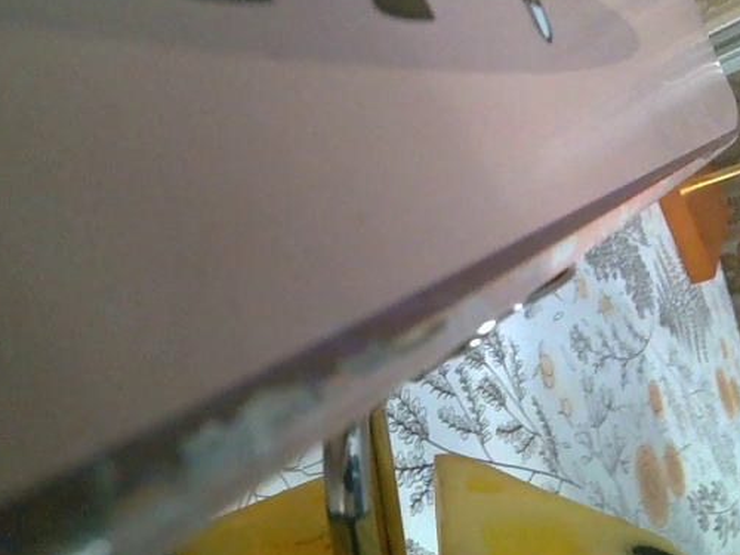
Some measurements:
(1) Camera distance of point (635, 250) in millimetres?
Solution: 366 mm
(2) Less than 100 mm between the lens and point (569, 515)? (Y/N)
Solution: Y
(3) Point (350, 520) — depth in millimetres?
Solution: 65 mm
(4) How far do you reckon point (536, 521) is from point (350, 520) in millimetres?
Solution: 23 mm
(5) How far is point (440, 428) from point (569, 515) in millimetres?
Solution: 101 mm
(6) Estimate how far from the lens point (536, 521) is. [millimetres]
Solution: 70 mm
